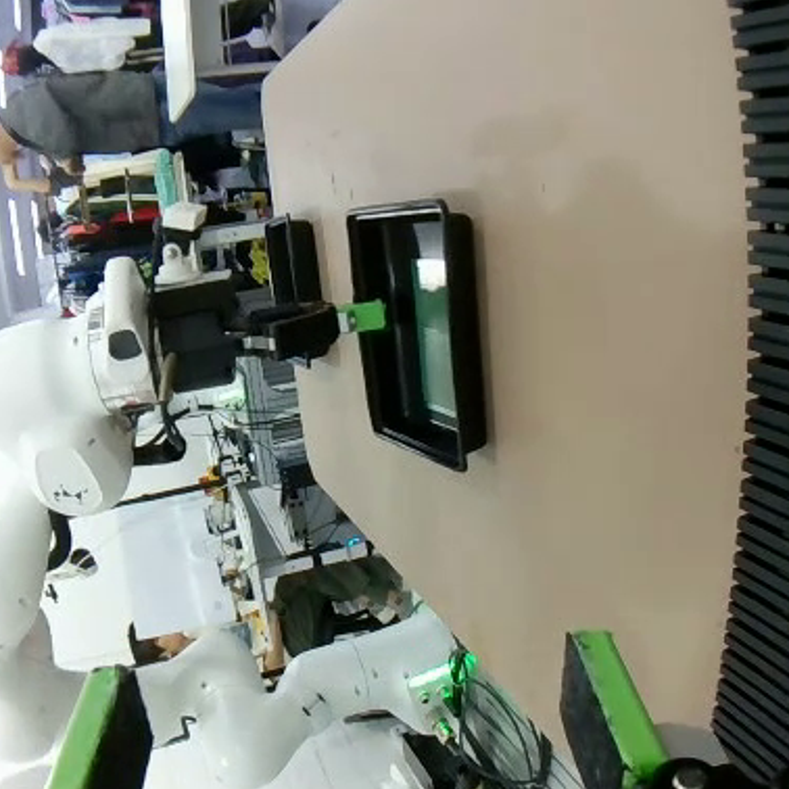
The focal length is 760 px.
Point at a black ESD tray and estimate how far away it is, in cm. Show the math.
Location: (412, 251)
Edge pixels: (407, 202), (431, 458)
Span in pixels = √((431 − 407)² + (458 − 202)²) = 257 px
Actual span ≈ 20.3 cm
Depth = focal length × actual span / span in pixels = 760 × 20.3 / 257 = 60.0 cm
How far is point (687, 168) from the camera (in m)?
0.289
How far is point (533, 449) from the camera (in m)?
0.479
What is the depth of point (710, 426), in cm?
31.6
